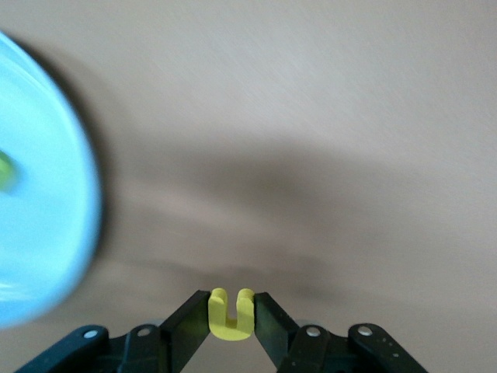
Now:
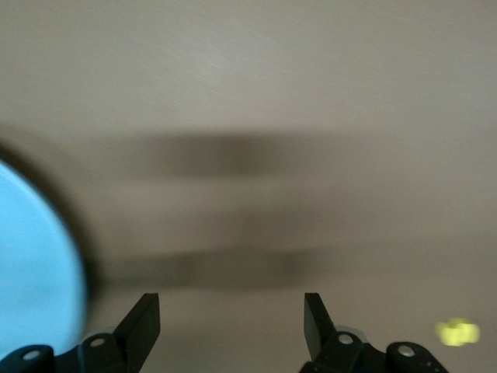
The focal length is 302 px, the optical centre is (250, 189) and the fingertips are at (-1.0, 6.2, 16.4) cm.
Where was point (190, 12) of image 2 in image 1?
[292, 8]
